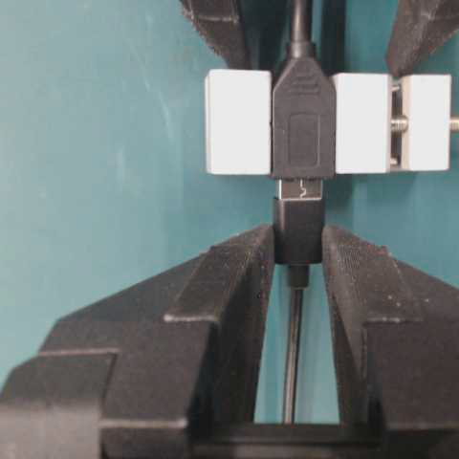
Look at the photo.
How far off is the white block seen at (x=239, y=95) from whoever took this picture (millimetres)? I'd estimate 161 mm.
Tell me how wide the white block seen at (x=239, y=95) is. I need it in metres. 0.017 m
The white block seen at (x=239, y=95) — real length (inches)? It comes to about 1.1 in.
